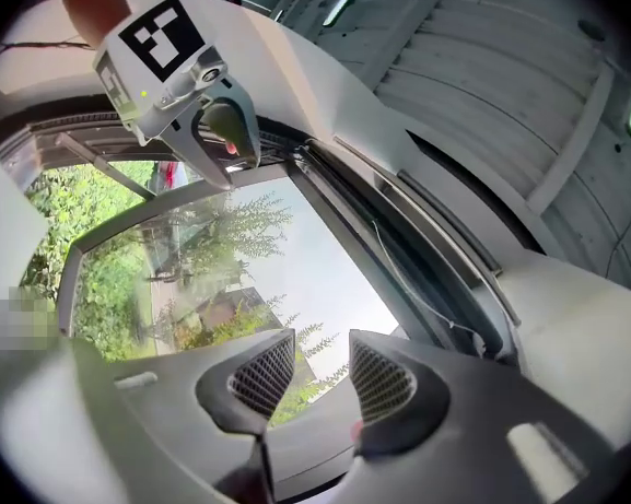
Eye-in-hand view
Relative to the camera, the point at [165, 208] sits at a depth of 35.2 centimeters.
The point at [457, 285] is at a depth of 22.8 centimeters.
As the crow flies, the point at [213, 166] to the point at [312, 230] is 26.4 centimeters.
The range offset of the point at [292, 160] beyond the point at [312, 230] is 8.3 centimeters.
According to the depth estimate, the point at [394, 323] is 28.9 centimeters from the camera.
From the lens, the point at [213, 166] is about 14.9 centimeters away.
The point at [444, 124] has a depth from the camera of 81.7 centimeters.
